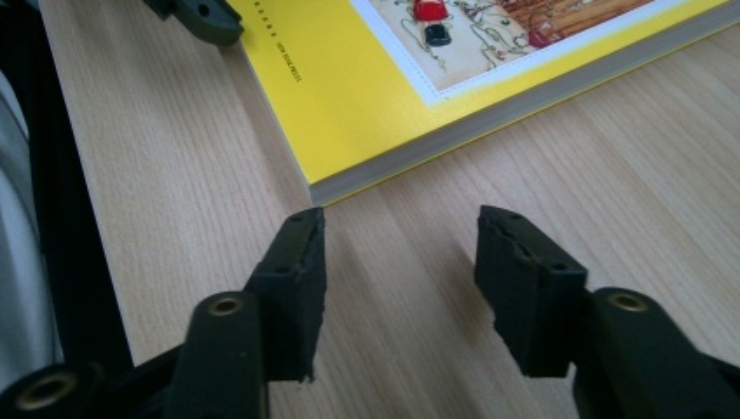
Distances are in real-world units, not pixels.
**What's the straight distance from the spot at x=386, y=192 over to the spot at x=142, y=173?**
81 mm.

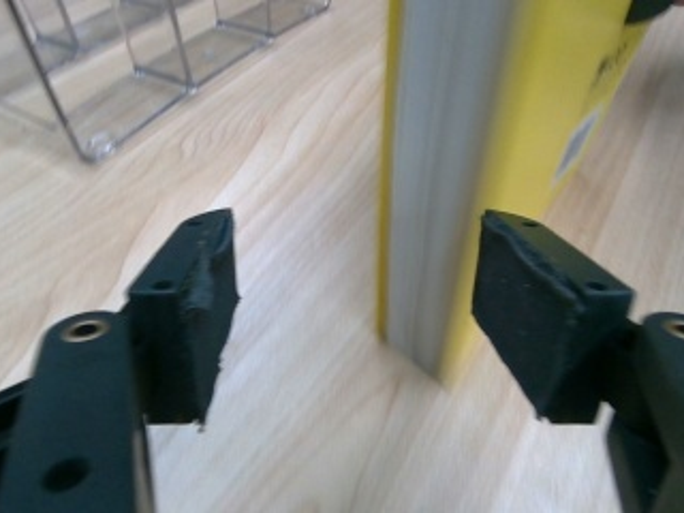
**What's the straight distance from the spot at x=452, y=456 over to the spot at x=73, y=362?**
118 mm.

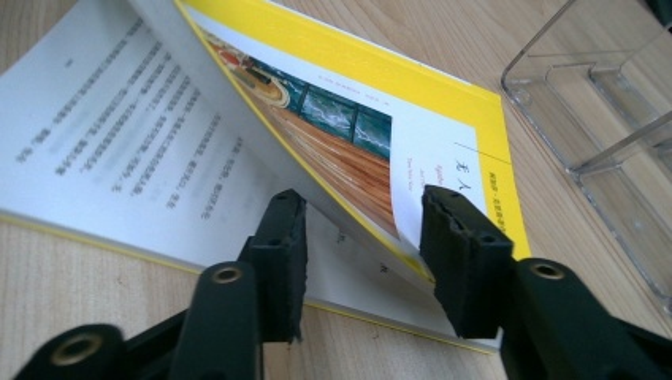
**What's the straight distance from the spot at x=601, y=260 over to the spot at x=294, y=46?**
206 mm.

